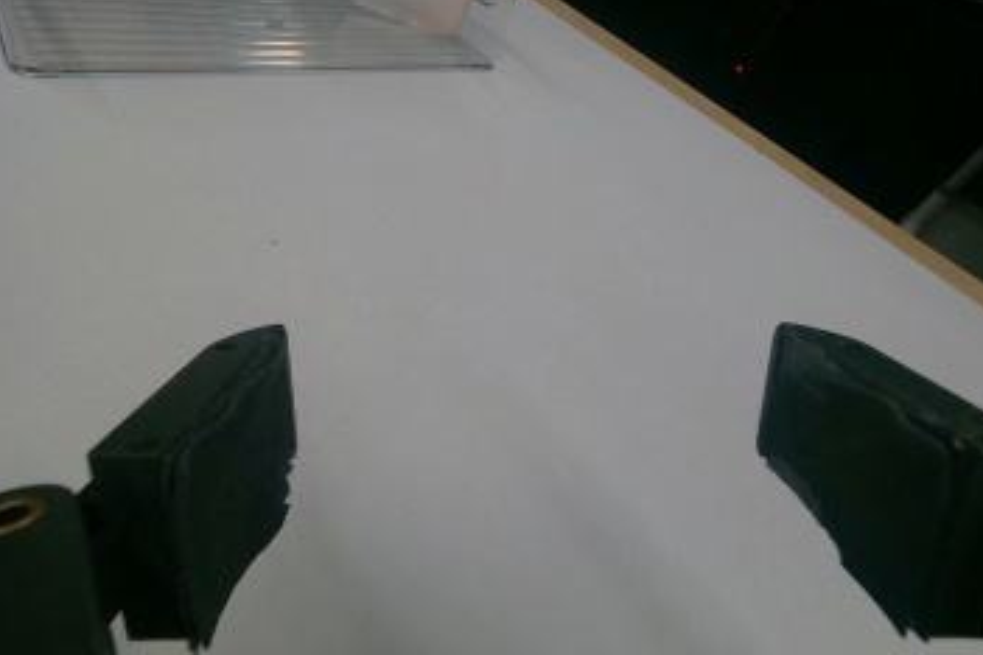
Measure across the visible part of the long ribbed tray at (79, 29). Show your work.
Physical size ~ 21.8 cm
Opposite edges: (1, 29), (415, 29)
Apparent size = 415 - 1 = 414 px
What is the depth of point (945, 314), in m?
0.322
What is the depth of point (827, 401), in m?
0.081
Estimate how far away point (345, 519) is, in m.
0.151
